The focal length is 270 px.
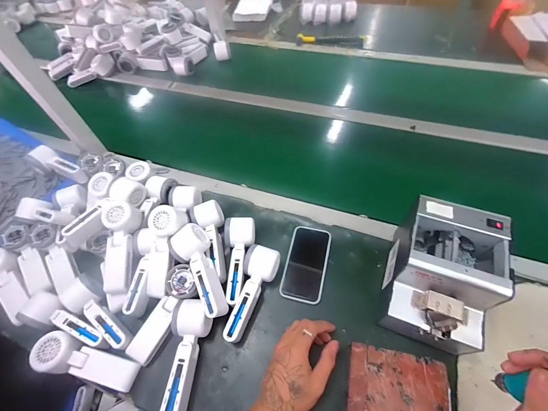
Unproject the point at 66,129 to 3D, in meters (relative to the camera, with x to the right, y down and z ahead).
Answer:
(-0.474, -0.174, 0.629)

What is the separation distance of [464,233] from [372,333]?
209 millimetres

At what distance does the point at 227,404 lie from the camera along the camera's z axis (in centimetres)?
41.5

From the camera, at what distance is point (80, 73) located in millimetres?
912

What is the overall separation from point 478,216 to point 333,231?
0.23 meters

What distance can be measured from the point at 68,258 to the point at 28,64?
1.271 ft

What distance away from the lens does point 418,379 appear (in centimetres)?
37.9

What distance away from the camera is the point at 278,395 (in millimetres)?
369

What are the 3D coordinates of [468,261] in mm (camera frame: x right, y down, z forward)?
(302, 86, 427)

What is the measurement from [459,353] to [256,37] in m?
1.12

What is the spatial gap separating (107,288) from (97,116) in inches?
32.96

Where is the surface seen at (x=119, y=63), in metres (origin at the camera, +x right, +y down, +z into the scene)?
(-0.522, -0.479, 0.929)

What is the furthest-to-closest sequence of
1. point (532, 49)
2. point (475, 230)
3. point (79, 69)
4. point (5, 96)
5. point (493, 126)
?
point (493, 126)
point (5, 96)
point (79, 69)
point (532, 49)
point (475, 230)

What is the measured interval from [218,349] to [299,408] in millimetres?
160

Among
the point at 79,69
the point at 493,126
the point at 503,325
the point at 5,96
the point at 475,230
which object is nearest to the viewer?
the point at 475,230

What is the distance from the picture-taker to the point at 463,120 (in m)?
1.61

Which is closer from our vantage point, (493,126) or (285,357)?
(285,357)

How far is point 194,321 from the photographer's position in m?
0.43

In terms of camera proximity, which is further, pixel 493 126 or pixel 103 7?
pixel 493 126

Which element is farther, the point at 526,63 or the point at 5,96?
the point at 5,96

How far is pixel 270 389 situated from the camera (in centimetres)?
37.7

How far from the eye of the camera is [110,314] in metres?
0.48

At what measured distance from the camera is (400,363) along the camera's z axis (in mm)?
390
